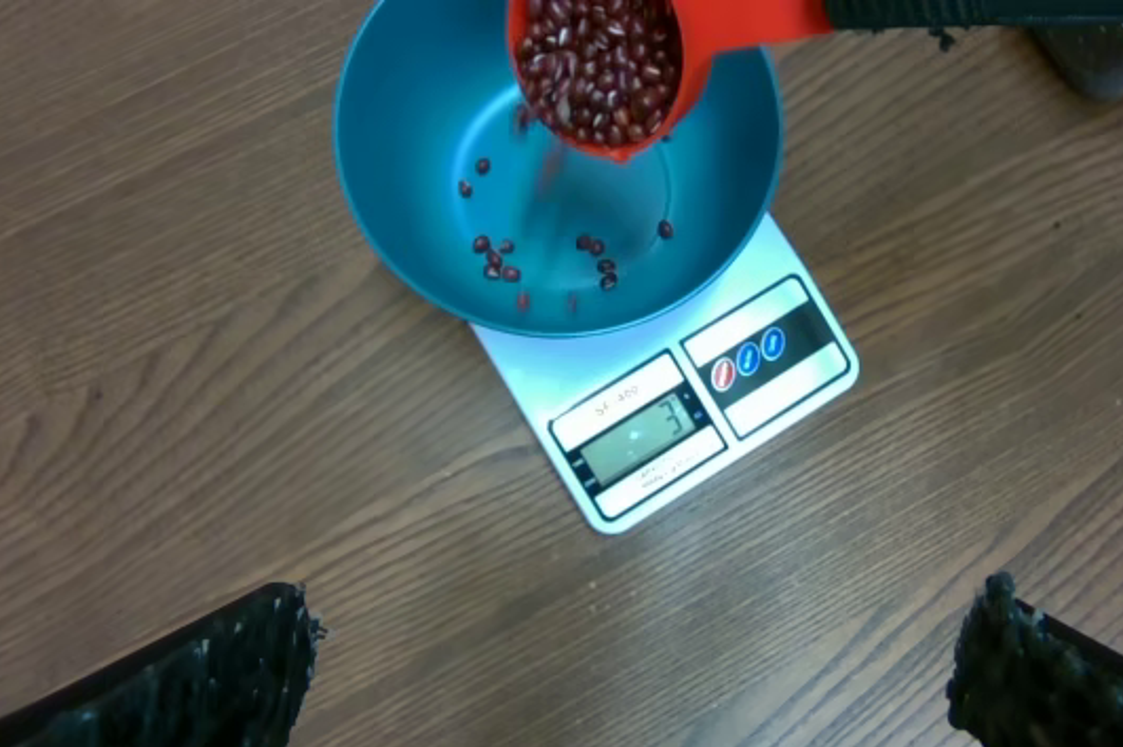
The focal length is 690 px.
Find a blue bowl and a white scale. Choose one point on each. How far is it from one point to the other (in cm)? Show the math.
Blue bowl: at (429, 96), depth ~ 29.6 cm
White scale: at (655, 399), depth ~ 32.3 cm
Gap in the image plane ~ 16.5 cm
Depth gap = 32.3 - 29.6 = 2.7 cm
Distance = sqrt(gap in the image plane**2 + depth gap**2) = sqrt(16.5**2 + 2.7**2) = 16.7 cm
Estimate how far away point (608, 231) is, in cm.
32.1
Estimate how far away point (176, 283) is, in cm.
34.0
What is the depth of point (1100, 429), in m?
0.35
